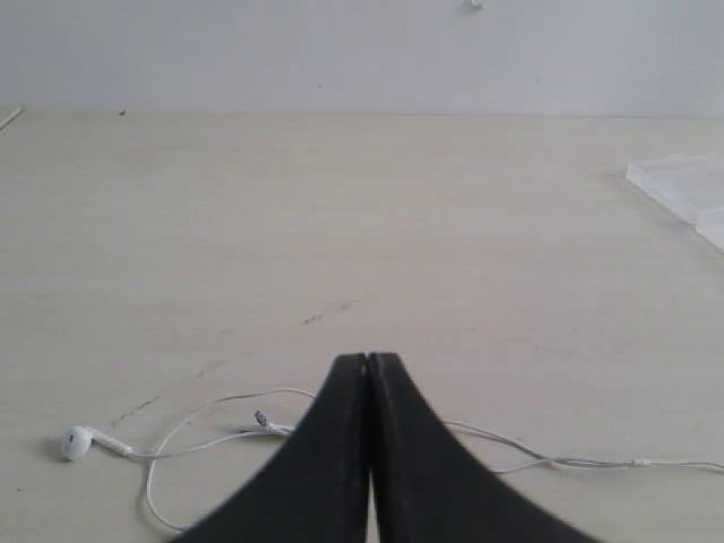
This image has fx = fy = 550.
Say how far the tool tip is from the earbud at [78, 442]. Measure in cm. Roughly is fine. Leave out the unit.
24
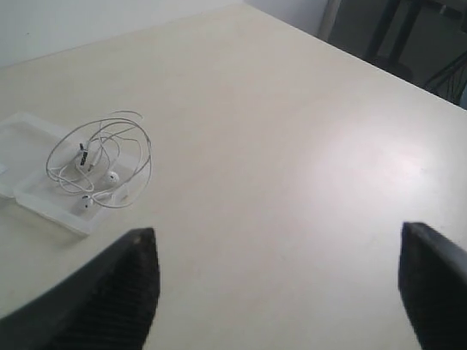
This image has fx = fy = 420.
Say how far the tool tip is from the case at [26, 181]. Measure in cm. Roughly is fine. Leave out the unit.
43
